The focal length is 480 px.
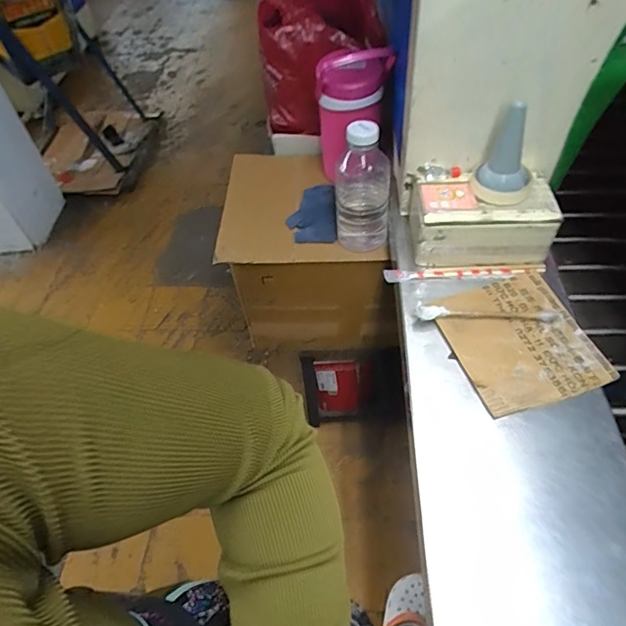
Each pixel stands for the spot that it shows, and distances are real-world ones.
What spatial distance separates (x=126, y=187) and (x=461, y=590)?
2.390m

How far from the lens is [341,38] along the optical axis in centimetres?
92.5

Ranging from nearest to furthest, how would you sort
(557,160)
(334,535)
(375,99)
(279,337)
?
(334,535) < (557,160) < (375,99) < (279,337)

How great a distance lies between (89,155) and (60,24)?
0.701m

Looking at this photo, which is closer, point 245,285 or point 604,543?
point 604,543

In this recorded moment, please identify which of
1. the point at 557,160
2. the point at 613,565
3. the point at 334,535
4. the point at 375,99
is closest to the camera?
the point at 334,535

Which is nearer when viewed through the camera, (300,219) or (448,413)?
(448,413)

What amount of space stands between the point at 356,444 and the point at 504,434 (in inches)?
35.05

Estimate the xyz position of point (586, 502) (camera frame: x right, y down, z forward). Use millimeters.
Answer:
(295, 204, 522)

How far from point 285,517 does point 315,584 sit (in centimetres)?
3.8

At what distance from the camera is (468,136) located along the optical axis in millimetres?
723

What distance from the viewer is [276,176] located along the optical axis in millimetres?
1100

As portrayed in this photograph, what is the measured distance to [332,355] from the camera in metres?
1.183

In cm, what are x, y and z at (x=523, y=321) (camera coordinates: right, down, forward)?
(29.2, 1.2, 67.2)

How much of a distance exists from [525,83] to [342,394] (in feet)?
3.123

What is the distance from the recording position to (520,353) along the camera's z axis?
0.634 metres

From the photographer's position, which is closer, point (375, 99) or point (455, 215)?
point (455, 215)

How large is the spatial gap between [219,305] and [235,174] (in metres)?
0.838

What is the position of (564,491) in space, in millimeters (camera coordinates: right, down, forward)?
(276, 196, 532)

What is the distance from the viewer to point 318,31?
92.6cm

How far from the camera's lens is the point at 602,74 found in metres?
0.643

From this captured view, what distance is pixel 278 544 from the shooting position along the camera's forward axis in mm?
272

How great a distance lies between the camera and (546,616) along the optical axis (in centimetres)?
46.3
